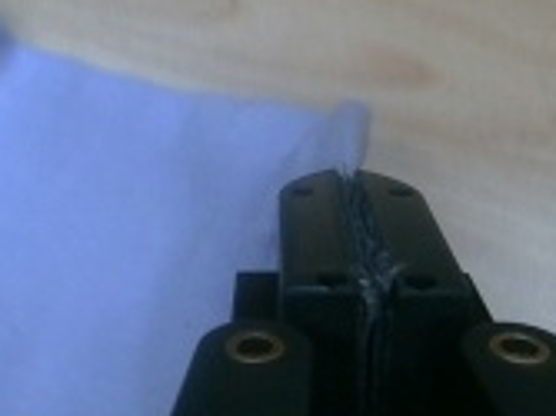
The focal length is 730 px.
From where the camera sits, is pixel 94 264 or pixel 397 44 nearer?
pixel 94 264

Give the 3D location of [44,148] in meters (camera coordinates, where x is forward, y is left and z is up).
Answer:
(0.163, 0.053, 0.014)

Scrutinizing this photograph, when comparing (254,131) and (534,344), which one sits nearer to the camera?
(534,344)

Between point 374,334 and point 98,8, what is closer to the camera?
point 374,334

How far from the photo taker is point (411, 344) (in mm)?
77

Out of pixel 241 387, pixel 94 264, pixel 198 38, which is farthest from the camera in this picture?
pixel 198 38

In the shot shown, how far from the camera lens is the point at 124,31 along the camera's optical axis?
176 millimetres

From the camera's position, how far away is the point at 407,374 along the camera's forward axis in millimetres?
77

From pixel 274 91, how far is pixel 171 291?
0.175ft

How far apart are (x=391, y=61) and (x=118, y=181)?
0.233 feet

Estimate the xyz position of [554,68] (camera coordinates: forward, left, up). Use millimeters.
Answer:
(176, -67, 34)

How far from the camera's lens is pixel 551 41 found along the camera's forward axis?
179 mm

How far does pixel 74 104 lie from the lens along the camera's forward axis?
16.8cm

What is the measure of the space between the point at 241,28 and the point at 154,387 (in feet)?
0.287

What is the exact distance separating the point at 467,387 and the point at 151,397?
8.8cm

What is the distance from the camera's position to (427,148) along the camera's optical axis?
0.548ft

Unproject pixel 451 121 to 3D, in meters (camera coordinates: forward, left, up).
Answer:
(0.169, -0.040, 0.020)

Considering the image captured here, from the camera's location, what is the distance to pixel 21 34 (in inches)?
6.86

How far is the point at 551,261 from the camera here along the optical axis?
0.158 metres

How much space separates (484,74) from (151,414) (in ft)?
0.358

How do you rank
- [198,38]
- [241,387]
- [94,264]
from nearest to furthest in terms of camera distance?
[241,387]
[94,264]
[198,38]

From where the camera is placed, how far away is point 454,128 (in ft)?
0.555
